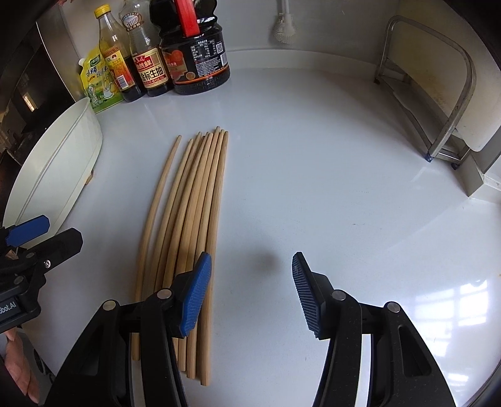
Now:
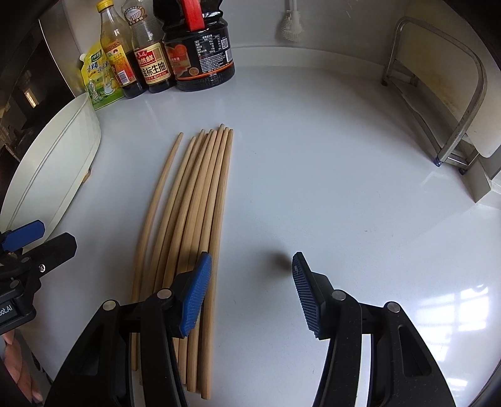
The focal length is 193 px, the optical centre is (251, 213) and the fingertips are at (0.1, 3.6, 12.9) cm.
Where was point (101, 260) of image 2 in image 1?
[103, 260]
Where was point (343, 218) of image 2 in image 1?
[337, 217]
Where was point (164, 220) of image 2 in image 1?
[164, 220]
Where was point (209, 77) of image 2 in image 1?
[205, 81]
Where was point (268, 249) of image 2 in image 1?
[265, 248]
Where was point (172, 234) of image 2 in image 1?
[172, 234]
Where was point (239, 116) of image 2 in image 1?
[234, 119]
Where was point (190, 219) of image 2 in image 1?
[188, 219]
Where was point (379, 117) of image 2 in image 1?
[370, 116]
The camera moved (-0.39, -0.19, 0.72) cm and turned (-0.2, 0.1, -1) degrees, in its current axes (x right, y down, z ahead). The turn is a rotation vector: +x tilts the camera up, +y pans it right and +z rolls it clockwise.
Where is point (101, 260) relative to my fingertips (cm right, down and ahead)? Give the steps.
In image 1: (103, 260)
Lens distortion: too large to triangulate
Depth ~ 13.6 cm
Right of the camera ~ -14.1 cm
Down from the camera ~ 4.4 cm
From the fingertips = (right, down, depth) - fingertips = (-14.1, 4.4, 13.6) - (0.1, 3.6, 12.9) = (-14.2, 0.8, 0.7) cm
Between the fingers? no
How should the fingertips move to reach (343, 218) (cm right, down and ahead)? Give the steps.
In image 1: (337, 217)
Lens distortion: small
Without the rotation = (337, 217) rotated by (0.2, -0.1, 1) degrees = (337, 218)
Shift in x = 337 - 343 = -6 px, too small to triangulate
Depth ~ 13.7 cm
Right of the camera ~ 7.1 cm
Down from the camera ~ 0.4 cm
From the fingertips = (right, down, depth) - fingertips = (7.1, 0.4, 13.7) - (0.1, 3.6, 12.9) = (7.0, -3.2, 0.8) cm
Between the fingers? no
